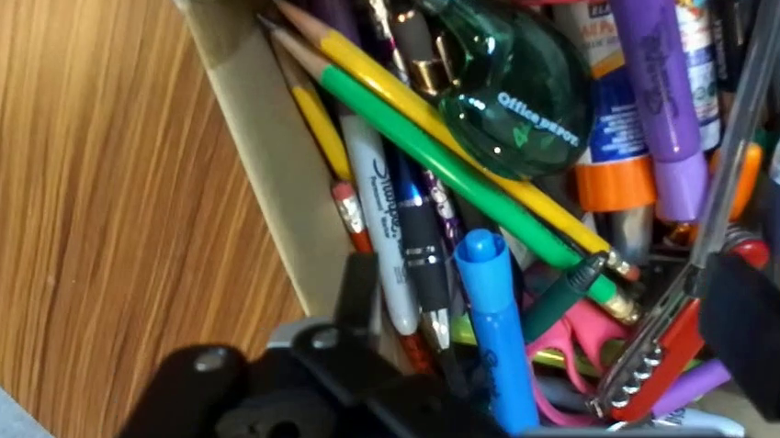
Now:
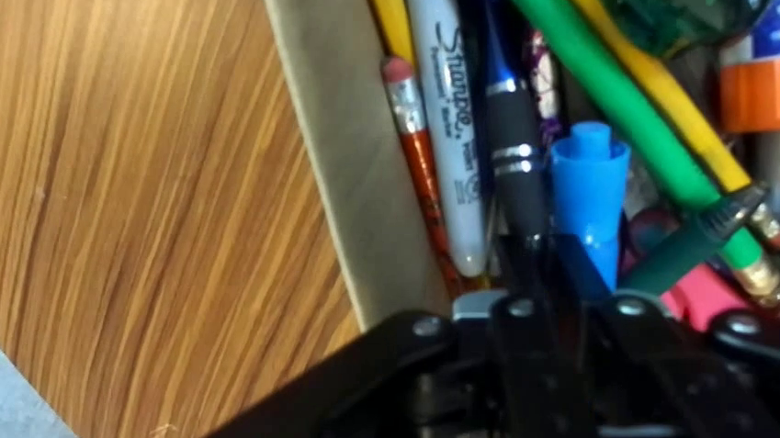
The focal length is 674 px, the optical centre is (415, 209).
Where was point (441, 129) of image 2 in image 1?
[381, 232]
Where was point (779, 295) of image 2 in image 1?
[634, 316]
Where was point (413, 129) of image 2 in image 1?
[358, 230]
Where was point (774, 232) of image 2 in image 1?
[626, 270]
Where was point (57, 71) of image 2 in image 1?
[60, 185]
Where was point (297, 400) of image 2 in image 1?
on the gripper
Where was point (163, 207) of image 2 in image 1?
[157, 282]
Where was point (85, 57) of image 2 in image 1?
[84, 173]
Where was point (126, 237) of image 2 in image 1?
[128, 308]
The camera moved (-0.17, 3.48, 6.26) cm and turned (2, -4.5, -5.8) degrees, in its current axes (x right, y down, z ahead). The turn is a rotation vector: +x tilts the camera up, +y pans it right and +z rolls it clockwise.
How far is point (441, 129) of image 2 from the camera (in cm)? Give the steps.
In image 1: (381, 232)
Lens distortion: small
Corrected for the turn = (381, 232) rotated by (-2, 4.5, 5.8) degrees = (431, 255)
Disparity in y = 255 - 129 = 126 px
Pixels from centre = 255 - 209 = 46 px
Depth = (focal length * move down - pixels from centre * move ahead) / disparity = (674 * 3.48 - 46 * 6.26) / 126 = (2345.52 - 287.96) / 126 = 2057.56 / 126 = 16.3 cm
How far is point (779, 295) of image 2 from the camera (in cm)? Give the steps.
In image 1: (634, 316)
Lens distortion: small
Corrected for the turn = (634, 316) rotated by (-2, 4.5, 5.8) degrees = (682, 369)
Disparity in x = 682 - 779 = -97 px
Pixels from centre = 682 - 415 = 267 px
Depth = (focal length * move right - pixels from centre * move ahead) / disparity = (674 * (-0.17) - 267 * 6.26) / (-97) = (-114.58 - 1671.42) / (-97) = -1786 / (-97) = 18.4 cm
